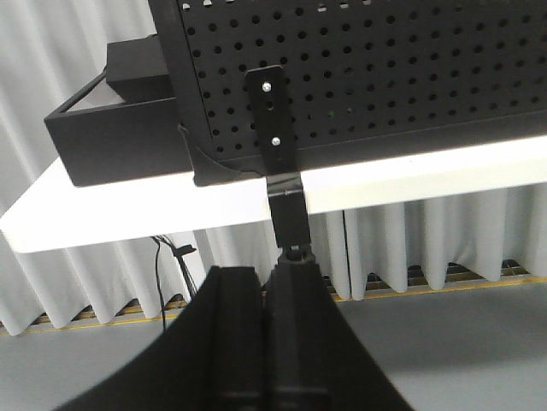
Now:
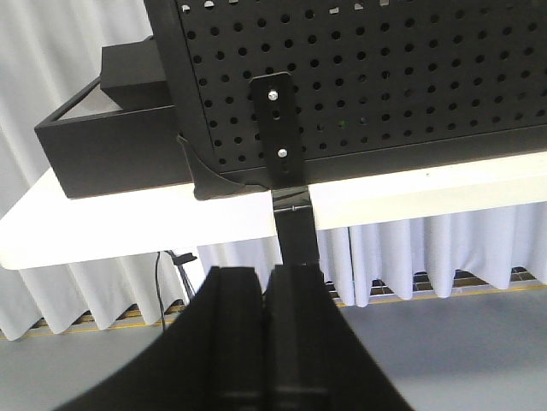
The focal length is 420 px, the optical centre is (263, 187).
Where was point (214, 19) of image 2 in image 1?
[212, 16]
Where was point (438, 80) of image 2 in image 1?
[417, 73]
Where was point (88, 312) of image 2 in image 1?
[89, 308]
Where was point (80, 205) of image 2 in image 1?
[86, 193]
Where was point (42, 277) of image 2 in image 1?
[43, 272]
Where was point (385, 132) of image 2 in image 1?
[370, 121]
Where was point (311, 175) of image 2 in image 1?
[303, 162]
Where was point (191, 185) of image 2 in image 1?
[191, 173]
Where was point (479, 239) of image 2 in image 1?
[472, 234]
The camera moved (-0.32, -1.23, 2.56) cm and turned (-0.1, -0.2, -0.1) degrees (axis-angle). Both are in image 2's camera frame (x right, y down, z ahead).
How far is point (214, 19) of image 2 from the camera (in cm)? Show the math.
Match in image 1: (212, 16)
Lens distortion: small
Without the rotation = (212, 16) rotated by (0.1, 0.2, 0.1) degrees = (214, 15)
Disparity in y = 15 − 19 = -4 px, too small to triangulate
Depth ≈ 28.0 cm
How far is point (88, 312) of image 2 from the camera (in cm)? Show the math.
Match in image 1: (89, 308)
Lens distortion: small
Without the rotation = (89, 308) rotated by (0.1, 0.2, 0.1) degrees = (91, 307)
Disparity in y = 307 − 312 = -5 px, too small to triangulate
Depth ≈ 147.3 cm
